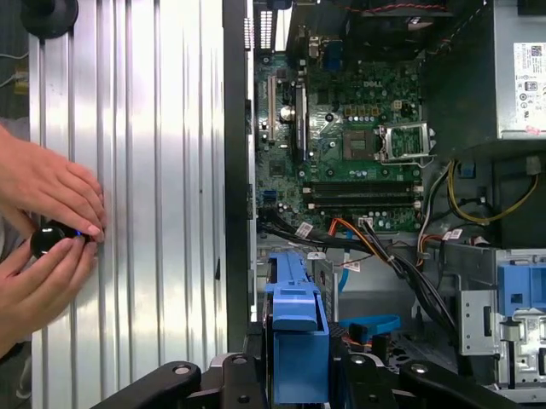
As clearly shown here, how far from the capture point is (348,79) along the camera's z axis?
0.459 metres

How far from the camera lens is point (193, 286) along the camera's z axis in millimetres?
467

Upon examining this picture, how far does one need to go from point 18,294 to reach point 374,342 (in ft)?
1.287

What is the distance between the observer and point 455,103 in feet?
1.276

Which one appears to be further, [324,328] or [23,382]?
[23,382]

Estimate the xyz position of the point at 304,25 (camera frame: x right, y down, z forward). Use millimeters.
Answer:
(39, -212, 389)

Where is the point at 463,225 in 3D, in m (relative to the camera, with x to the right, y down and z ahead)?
(0.232, 0.021, 0.405)

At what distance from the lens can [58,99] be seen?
467 mm

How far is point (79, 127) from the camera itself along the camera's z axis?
467 mm

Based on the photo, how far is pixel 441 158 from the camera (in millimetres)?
426

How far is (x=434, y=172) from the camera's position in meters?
0.468

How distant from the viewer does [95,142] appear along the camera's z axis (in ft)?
1.533

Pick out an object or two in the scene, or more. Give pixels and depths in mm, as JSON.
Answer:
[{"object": "worktop", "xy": [154, 214], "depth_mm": 468}]

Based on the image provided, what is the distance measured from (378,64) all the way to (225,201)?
0.314 meters

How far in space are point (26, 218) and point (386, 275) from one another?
486mm

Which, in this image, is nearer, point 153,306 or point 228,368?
point 228,368

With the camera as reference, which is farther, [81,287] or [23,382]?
[23,382]

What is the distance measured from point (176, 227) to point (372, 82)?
0.334m
